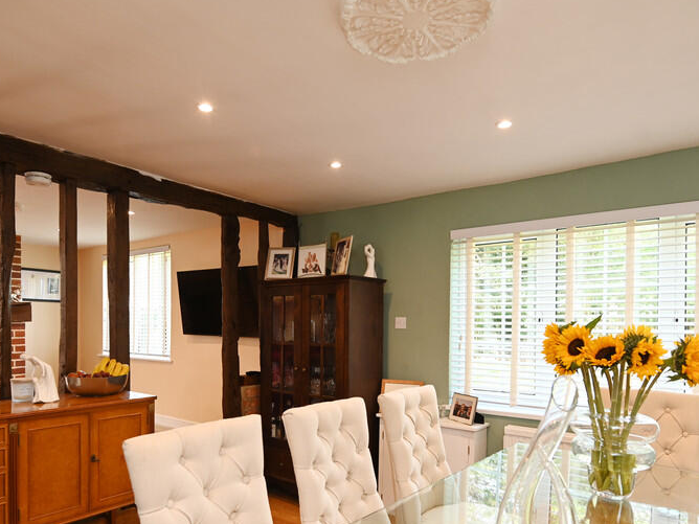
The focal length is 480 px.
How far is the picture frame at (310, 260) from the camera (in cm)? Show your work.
Endpoints: (312, 245), (312, 277)
True size ≈ 26.4 cm
Size in the image = 277 − 245 = 32 px
Distance = focal length × true size ÷ size in the image = 480 × 26.4 ÷ 32 = 396.0 cm
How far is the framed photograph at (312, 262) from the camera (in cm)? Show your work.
Endpoints: (311, 245), (311, 277)
True size ≈ 26.5 cm
Size in the image = 277 − 245 = 32 px
Distance = focal length × true size ÷ size in the image = 480 × 26.5 ÷ 32 = 397.5 cm
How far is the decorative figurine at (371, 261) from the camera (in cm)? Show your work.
Endpoints: (370, 244), (370, 278)
True size ≈ 27.0 cm
Size in the image = 278 − 244 = 34 px
Distance = focal length × true size ÷ size in the image = 480 × 27.0 ÷ 34 = 381.2 cm
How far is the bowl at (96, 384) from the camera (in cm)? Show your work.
Endpoints: (65, 385), (127, 387)
True size ≈ 34.1 cm
Size in the image = √((127 − 65)² + (387 − 385)²) = 62 px
Distance = focal length × true size ÷ size in the image = 480 × 34.1 ÷ 62 = 264.0 cm
